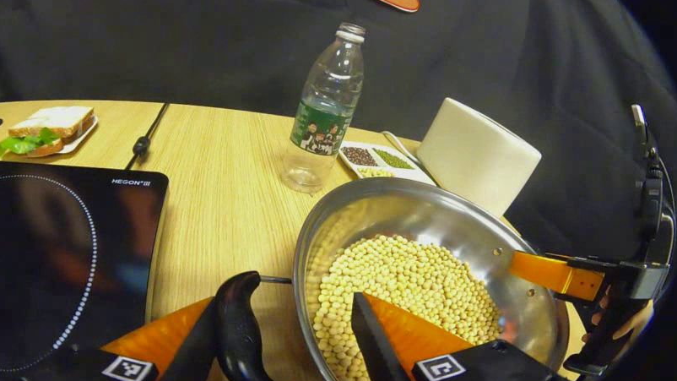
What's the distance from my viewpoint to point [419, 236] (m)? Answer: 0.29m
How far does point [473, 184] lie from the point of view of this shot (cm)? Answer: 37cm
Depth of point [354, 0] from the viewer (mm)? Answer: 483mm
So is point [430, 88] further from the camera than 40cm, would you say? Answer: yes
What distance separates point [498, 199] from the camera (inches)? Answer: 15in
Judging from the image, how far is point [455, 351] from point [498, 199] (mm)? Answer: 362mm
